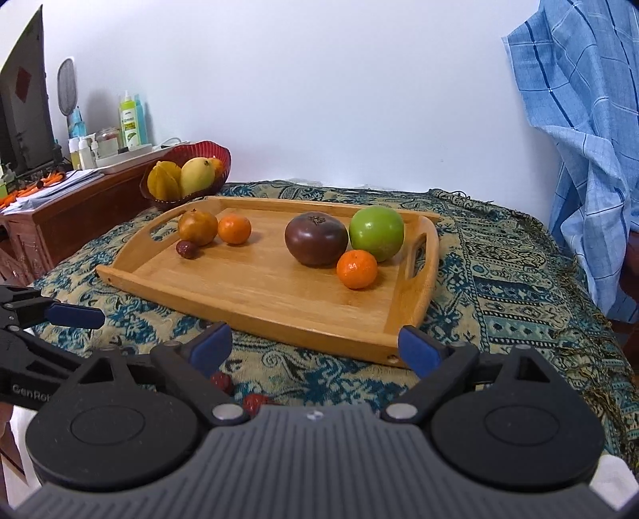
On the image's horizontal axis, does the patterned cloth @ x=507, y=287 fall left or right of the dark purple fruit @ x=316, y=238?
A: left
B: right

B

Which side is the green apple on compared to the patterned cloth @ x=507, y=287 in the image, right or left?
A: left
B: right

A

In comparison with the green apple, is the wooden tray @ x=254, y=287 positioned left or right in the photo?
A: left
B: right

A

